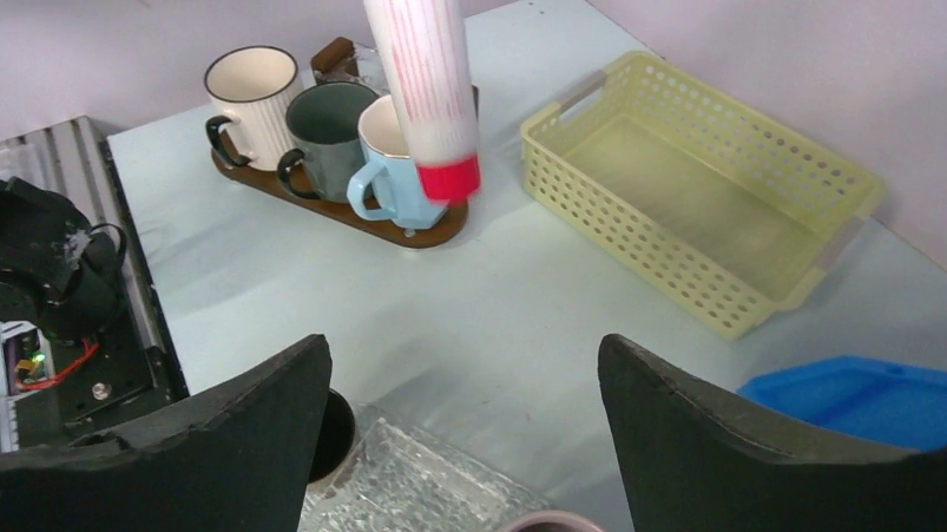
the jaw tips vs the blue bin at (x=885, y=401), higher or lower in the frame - Higher.
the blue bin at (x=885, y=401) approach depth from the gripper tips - 8.5 centimetres.
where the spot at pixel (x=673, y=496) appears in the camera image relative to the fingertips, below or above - Below.
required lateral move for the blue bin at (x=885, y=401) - Right.
